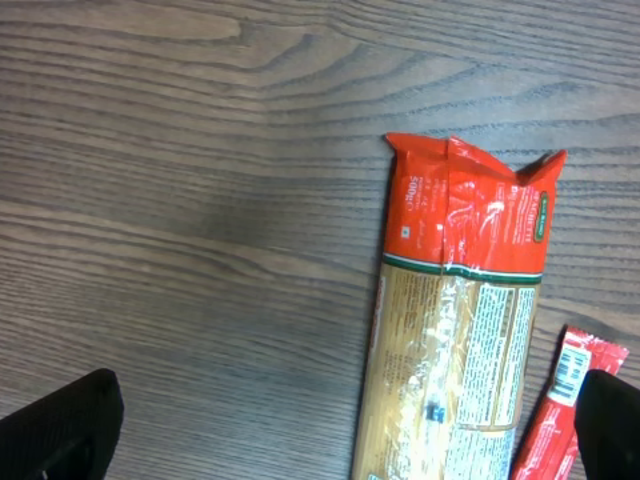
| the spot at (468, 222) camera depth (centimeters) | 20.4 |
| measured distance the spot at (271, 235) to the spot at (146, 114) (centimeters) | 9.7 |
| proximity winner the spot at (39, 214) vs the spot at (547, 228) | spot at (547, 228) |
